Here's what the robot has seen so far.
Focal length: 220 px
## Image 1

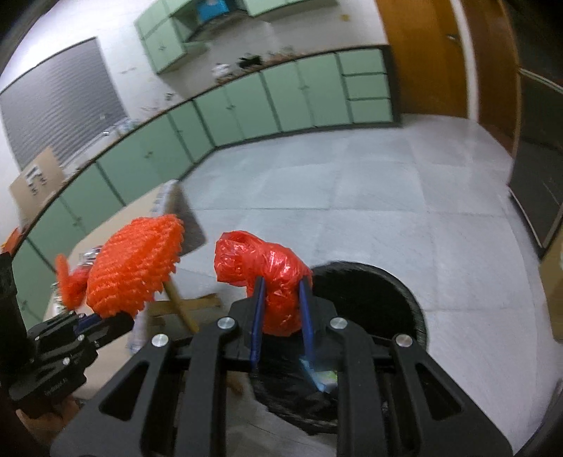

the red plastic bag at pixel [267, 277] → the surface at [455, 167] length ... 1.44 m
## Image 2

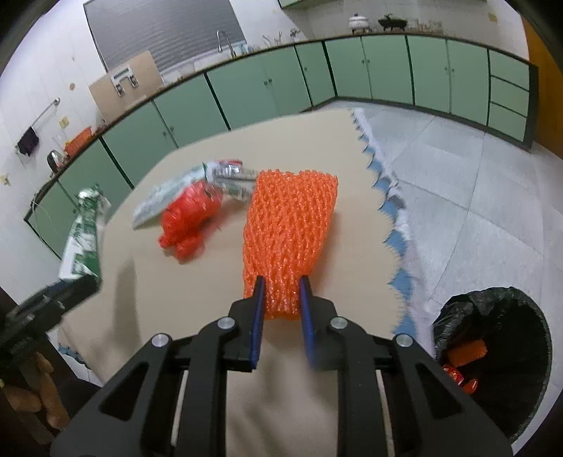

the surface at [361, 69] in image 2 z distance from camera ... 1.57 m
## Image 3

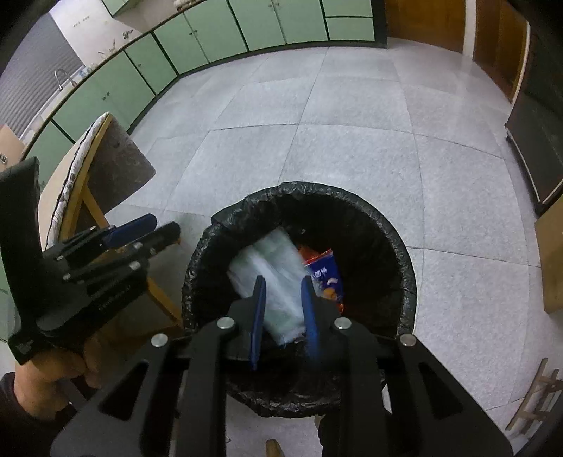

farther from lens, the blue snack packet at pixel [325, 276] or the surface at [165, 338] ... The blue snack packet at pixel [325, 276]
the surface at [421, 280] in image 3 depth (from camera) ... 0.48 m
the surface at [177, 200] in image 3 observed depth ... 0.84 m
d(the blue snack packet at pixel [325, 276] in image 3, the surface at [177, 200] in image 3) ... 0.72 m
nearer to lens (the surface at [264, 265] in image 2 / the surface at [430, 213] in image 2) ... The surface at [264, 265] in image 2
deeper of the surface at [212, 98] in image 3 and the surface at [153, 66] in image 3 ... The surface at [153, 66] in image 3
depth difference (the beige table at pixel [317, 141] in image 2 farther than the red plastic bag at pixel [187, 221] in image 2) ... 0.10 m
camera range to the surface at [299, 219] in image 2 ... 0.15 m
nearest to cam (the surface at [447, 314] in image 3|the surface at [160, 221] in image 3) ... The surface at [447, 314] in image 3
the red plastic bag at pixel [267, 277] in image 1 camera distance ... 0.12 m
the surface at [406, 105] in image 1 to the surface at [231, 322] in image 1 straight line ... 2.53 m
